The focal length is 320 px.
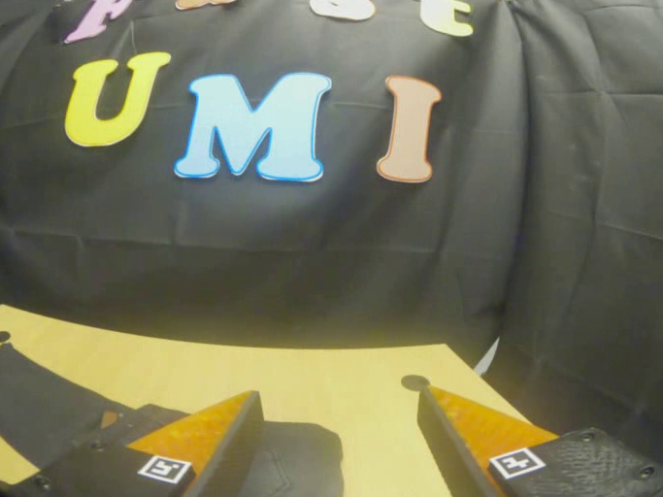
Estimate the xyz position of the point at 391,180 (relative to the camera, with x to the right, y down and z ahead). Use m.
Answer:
(0.149, -0.195, 0.770)

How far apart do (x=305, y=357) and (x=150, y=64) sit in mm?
975

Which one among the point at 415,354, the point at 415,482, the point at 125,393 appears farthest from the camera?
the point at 415,354

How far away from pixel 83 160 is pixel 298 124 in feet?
2.035

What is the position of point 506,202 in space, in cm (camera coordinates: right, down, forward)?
(49.7, -15.9, 81.2)

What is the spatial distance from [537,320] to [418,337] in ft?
1.116

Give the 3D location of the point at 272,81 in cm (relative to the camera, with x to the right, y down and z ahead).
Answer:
(-14.8, -48.7, 70.4)

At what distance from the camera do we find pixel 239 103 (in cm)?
69.7

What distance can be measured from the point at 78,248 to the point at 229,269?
477 mm

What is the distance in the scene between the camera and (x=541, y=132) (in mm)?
738

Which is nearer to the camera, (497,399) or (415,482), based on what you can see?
(415,482)

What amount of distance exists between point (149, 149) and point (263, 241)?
41.5 cm

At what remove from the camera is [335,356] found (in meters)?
0.623

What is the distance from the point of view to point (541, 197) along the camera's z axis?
0.745m

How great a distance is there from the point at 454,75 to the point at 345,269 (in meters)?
0.713

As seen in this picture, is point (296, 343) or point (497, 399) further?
point (296, 343)

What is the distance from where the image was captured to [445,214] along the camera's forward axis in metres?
0.808

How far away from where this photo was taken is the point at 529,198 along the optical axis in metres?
0.789

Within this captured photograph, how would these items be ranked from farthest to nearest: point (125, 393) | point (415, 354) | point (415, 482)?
point (415, 354) > point (125, 393) > point (415, 482)

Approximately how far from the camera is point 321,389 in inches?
19.55

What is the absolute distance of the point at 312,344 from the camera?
2.620 ft

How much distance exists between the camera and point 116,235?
2.318ft
